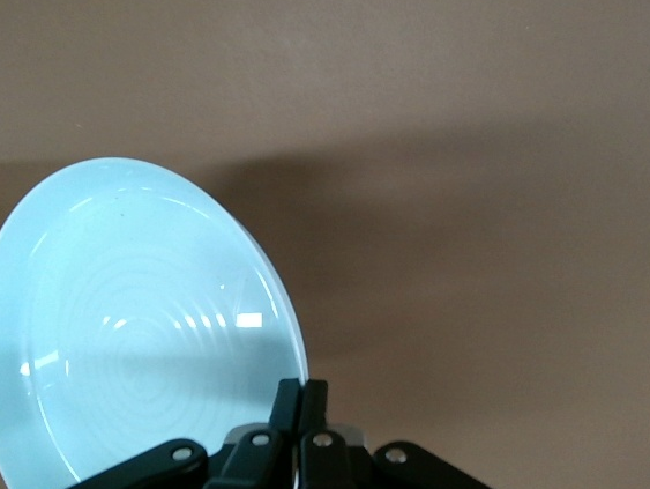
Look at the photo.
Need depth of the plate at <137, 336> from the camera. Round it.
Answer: ~17 cm
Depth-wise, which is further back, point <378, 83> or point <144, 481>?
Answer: Point <378, 83>
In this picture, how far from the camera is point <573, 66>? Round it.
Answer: ~35 cm
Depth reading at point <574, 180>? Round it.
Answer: ~38 cm
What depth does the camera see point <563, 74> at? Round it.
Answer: ~35 cm
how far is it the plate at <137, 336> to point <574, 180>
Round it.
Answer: ~37 cm
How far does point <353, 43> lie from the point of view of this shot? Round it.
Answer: ~36 cm
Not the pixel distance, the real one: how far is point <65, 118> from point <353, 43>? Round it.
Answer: ~25 cm
